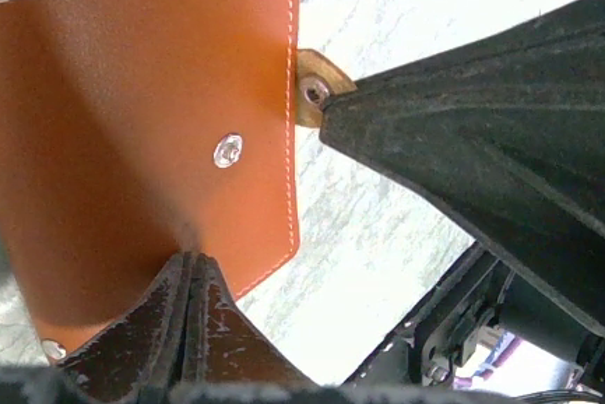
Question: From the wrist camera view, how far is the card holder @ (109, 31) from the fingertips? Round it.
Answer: 0.06 meters from the fingertips.

